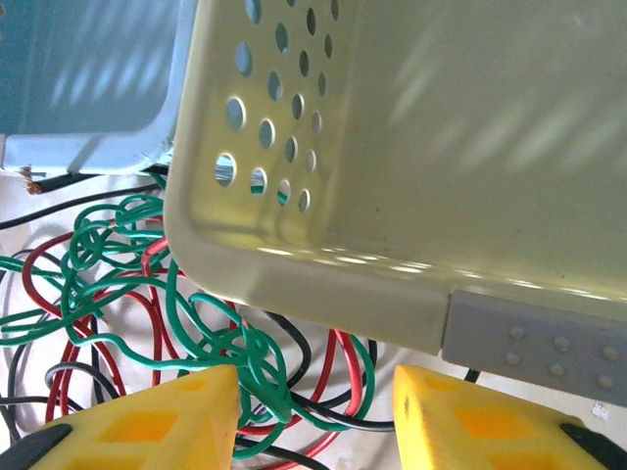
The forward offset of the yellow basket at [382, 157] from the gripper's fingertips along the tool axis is 8 cm.
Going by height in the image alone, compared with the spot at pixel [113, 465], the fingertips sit higher.
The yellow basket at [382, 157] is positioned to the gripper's right.
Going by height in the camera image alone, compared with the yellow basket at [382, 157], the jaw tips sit lower.
